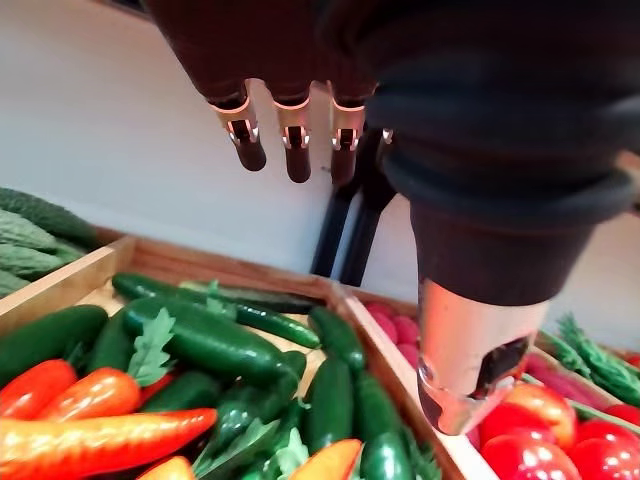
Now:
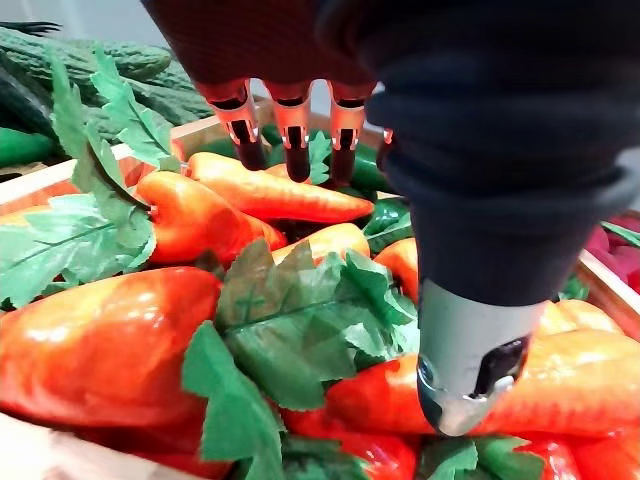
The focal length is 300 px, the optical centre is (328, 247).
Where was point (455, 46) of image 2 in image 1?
on the gripper
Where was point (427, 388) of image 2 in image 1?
on the gripper
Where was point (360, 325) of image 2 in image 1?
out of view
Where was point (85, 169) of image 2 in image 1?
out of view
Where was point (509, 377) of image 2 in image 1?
on the gripper
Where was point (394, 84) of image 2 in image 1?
on the gripper
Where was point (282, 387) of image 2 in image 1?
out of view
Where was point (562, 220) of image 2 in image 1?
on the gripper
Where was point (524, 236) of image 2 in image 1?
on the gripper
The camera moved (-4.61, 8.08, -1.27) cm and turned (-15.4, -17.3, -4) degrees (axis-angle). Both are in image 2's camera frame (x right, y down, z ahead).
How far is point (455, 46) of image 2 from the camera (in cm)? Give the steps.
In image 1: it moves with the camera, so can't triangulate
Estimated depth ≈ 4.5 cm
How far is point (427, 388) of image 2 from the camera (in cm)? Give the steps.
In image 1: it moves with the camera, so can't triangulate
Estimated depth ≈ 8.1 cm
